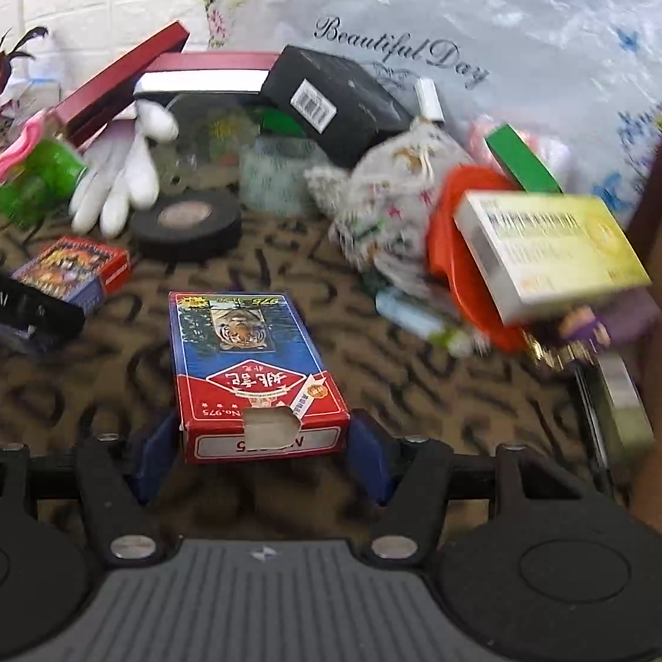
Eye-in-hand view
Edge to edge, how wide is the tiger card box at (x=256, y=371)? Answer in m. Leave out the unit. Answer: 0.049
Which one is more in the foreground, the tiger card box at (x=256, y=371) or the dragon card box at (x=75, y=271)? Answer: tiger card box
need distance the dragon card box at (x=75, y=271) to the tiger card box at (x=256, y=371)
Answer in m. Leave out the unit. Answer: 0.149
